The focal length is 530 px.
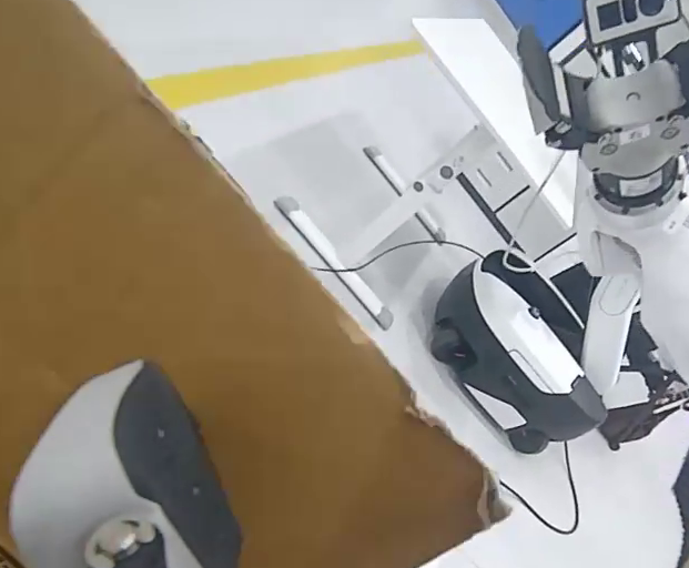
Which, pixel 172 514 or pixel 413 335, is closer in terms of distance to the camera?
pixel 172 514

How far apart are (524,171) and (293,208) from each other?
0.718 meters

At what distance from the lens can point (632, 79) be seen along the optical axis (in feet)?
1.094

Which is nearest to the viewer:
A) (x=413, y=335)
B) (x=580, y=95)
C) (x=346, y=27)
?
(x=580, y=95)

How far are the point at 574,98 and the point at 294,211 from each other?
136.6 cm

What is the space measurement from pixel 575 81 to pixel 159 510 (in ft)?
1.162

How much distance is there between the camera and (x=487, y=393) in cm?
169.2

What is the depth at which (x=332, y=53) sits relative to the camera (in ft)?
8.587

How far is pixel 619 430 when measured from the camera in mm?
2372

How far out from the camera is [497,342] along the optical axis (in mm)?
1597

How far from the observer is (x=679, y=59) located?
310 millimetres

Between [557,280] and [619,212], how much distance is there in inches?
77.08

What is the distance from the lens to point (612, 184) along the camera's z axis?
14.80 inches

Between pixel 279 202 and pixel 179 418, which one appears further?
pixel 279 202

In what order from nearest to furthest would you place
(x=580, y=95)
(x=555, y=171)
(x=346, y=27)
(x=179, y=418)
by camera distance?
(x=179, y=418), (x=580, y=95), (x=555, y=171), (x=346, y=27)

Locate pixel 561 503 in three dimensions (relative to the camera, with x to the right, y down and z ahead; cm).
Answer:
(80.7, 81.4, 179.9)

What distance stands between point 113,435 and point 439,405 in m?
1.623

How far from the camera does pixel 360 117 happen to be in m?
2.452

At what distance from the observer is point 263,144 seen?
1.843 meters

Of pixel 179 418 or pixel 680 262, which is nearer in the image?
pixel 179 418

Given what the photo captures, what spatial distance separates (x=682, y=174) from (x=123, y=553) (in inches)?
16.78

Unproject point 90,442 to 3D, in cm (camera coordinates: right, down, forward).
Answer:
(-4.2, 2.6, 9.1)

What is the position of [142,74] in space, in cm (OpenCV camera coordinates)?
(-54.4, -56.3, 164.8)
